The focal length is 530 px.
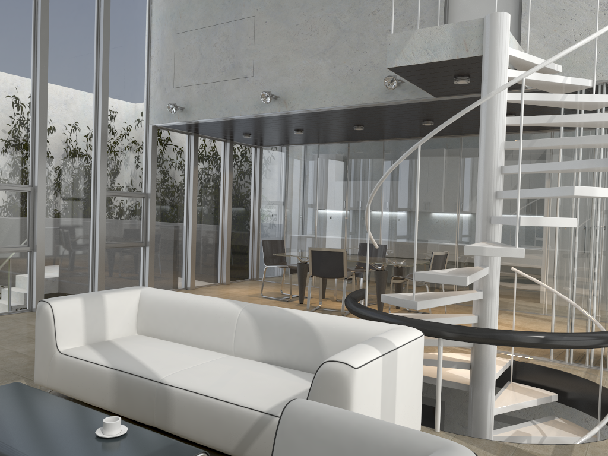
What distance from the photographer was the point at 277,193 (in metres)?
10.3

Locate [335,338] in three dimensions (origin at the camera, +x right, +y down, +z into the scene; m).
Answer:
(0.19, 0.68, 3.25)

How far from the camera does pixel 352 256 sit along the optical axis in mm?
8078

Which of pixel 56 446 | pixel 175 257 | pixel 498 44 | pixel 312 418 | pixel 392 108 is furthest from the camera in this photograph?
pixel 175 257

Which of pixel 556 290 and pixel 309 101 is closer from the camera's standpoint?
pixel 556 290

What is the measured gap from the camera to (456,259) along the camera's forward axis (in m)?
8.43

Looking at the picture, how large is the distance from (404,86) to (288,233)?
4.77 meters

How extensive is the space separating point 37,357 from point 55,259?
3.68 metres

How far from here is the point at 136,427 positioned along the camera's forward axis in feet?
7.75

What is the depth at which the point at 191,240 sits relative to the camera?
906cm

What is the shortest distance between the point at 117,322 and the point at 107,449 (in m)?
2.05

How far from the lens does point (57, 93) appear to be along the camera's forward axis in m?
7.03

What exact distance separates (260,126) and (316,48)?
1812 mm

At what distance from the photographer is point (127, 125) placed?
7.99m

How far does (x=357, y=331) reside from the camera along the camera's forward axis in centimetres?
320

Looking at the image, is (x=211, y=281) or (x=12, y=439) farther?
(x=211, y=281)

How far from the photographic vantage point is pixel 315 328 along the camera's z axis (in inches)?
132

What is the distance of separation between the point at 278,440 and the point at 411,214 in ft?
23.9

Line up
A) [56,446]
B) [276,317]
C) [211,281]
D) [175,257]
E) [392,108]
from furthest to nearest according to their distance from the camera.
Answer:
1. [211,281]
2. [175,257]
3. [392,108]
4. [276,317]
5. [56,446]

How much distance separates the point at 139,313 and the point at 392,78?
363 cm

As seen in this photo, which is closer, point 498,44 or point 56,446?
point 56,446

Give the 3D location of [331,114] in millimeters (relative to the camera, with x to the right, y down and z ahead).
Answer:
(363, -1496, 6929)

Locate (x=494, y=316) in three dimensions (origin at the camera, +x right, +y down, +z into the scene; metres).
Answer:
(1.52, 0.71, 4.20)
